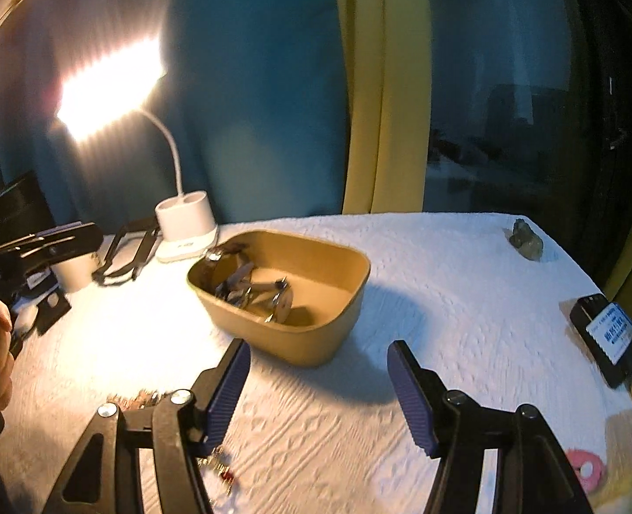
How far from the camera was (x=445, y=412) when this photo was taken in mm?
65

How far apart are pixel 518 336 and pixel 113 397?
401 millimetres

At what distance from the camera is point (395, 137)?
1.145 feet

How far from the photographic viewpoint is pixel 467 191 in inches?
25.43

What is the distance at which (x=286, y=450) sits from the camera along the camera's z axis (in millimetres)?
150

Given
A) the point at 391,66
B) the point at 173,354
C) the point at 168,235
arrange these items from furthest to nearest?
1. the point at 168,235
2. the point at 391,66
3. the point at 173,354

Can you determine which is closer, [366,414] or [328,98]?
[366,414]

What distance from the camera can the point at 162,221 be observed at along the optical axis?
1.265ft

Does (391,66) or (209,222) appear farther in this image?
(209,222)

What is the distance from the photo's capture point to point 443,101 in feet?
1.678

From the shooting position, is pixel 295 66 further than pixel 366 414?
Yes

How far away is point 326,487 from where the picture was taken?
0.124 metres

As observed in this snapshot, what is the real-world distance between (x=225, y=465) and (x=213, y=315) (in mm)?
136

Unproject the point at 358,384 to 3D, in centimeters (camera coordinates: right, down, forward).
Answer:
(3.4, 10.0, 19.3)

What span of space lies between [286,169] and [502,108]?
2.151ft

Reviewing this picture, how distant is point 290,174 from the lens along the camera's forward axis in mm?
423

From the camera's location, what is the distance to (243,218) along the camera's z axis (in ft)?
1.528

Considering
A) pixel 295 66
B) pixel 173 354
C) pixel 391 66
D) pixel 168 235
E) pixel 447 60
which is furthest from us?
pixel 447 60

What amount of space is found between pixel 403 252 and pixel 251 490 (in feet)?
1.043

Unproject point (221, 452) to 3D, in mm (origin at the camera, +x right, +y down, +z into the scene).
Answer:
(-69, 139, 147)

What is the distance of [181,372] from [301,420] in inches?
4.76

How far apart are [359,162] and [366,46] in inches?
7.11

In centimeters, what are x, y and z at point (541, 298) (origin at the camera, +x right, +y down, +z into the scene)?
(27.4, 4.5, 23.7)
